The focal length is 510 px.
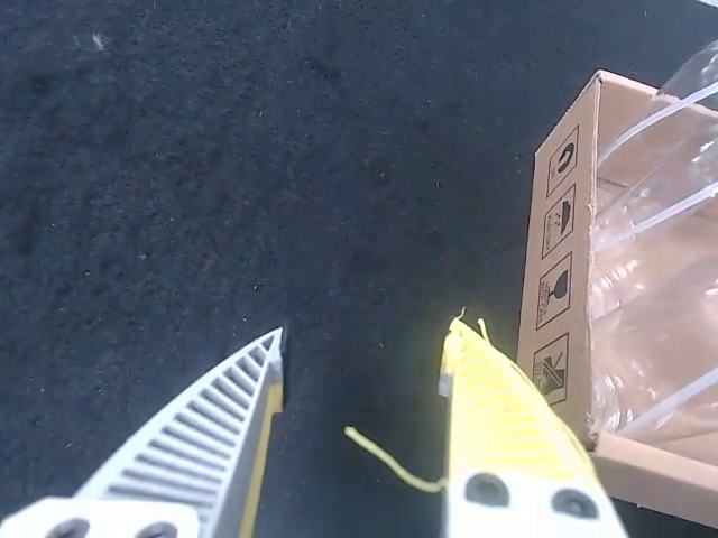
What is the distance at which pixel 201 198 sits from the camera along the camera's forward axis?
20.8 cm

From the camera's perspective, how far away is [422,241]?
218 millimetres

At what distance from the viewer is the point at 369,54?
0.862 feet

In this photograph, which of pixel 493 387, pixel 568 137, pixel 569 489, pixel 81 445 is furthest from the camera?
pixel 568 137

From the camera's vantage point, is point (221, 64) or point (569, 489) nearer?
point (569, 489)

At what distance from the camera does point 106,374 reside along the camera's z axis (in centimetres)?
17.3

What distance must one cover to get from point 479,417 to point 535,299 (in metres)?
0.106

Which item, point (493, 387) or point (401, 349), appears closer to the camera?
point (493, 387)

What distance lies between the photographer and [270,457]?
0.171 meters

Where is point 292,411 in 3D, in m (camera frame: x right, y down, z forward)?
(-0.019, 0.052, 0.178)

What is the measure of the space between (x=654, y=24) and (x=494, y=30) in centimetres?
11.8

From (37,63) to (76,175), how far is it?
63 millimetres

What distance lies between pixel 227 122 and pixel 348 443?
0.476ft

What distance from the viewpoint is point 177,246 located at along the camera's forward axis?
19.7 cm

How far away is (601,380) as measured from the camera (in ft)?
0.647

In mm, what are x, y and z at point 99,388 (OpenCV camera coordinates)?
(-82, 41, 171)

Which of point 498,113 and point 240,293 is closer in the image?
point 240,293

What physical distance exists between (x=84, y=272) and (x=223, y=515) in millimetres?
136

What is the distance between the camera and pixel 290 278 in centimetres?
20.0

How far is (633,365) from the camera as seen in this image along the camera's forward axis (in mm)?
202

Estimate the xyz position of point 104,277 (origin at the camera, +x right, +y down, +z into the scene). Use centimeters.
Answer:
(-8.8, 0.5, 18.7)

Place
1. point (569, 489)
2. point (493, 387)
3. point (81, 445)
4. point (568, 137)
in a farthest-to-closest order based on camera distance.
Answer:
point (568, 137)
point (81, 445)
point (493, 387)
point (569, 489)

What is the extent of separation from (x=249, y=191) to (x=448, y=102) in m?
0.114
